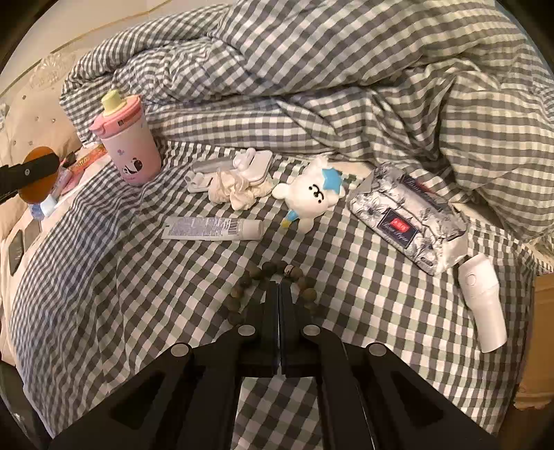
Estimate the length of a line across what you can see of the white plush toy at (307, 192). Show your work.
Actual size ≈ 4.3 cm
Edges: (296, 177), (322, 214)
Size in pixels = sqrt((322 - 296)^2 + (214 - 177)^2) = 45 px
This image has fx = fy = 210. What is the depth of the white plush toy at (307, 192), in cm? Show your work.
Depth = focal length * actual size / size in pixels = 210 * 4.3 / 45 = 20.1 cm
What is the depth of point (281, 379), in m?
0.134
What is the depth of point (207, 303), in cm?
17.2
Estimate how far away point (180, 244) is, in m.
0.214
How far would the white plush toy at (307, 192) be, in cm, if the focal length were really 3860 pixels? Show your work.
Depth = focal length * actual size / size in pixels = 3860 * 4.3 / 45 = 368.8 cm
